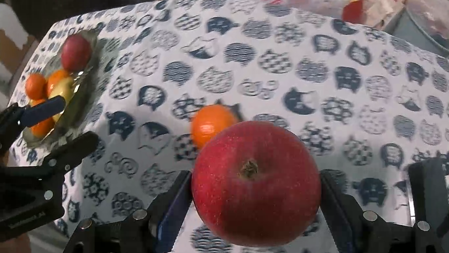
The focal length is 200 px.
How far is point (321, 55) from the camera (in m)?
0.25
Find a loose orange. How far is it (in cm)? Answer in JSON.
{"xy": [212, 126], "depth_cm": 17.8}
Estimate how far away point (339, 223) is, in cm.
7.5
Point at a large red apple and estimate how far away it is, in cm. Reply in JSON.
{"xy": [256, 183], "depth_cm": 8.0}
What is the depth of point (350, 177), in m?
0.20
